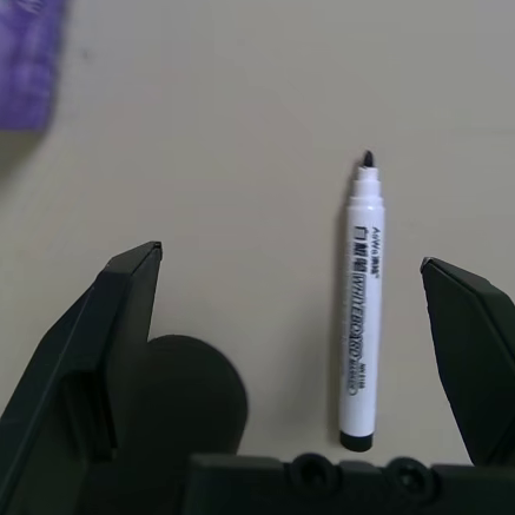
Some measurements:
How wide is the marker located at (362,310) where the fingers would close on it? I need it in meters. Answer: 0.015 m
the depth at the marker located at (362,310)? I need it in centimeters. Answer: 18.1 cm
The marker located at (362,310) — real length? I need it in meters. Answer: 0.121 m
